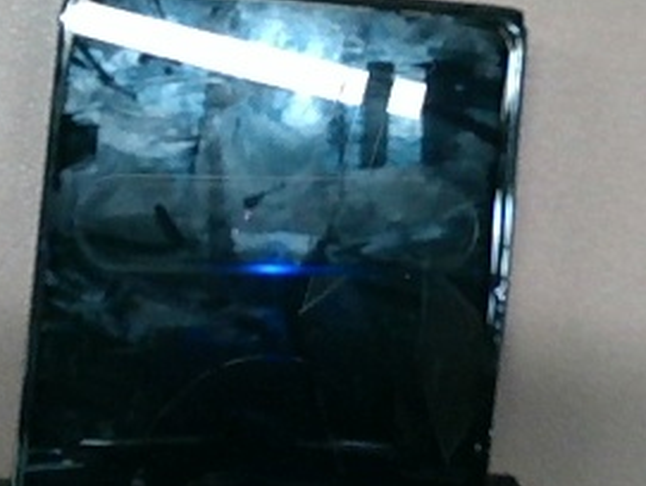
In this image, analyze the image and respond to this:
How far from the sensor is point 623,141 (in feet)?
0.508

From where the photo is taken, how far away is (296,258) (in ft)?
0.476

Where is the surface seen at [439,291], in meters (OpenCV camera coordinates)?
(0.018, 0.007, 0.145)

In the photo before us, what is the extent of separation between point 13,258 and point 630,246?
4.03 inches

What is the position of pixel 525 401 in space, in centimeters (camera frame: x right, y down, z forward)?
(3.4, 2.6, 15.6)

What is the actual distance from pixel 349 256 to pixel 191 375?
0.101 ft

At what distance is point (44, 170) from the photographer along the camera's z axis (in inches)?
5.71

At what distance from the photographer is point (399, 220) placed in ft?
0.475

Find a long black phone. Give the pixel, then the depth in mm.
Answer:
[270, 291], 145 mm

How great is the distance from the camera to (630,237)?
0.510 ft

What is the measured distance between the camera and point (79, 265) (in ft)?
0.474

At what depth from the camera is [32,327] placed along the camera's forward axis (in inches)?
5.71

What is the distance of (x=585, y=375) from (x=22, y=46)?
0.108 m

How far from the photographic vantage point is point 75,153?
0.471 feet

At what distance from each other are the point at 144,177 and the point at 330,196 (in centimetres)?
2.9
